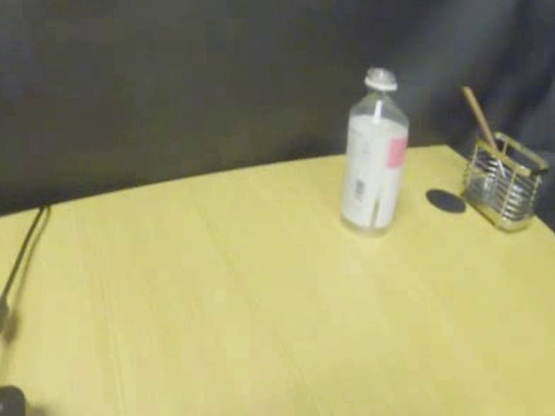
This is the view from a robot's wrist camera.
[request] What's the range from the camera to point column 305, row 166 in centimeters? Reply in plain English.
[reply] Close to 63.1 centimeters.
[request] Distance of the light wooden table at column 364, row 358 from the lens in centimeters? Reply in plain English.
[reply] It's roughly 36.1 centimeters from the lens.
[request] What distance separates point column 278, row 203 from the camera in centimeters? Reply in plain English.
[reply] Around 54.8 centimeters.
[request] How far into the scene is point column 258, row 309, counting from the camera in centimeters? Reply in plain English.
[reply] I'd say 39.9 centimeters.
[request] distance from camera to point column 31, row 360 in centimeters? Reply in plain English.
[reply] 31.8 centimeters.
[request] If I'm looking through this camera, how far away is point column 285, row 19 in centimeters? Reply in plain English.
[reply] 50.6 centimeters from the camera.
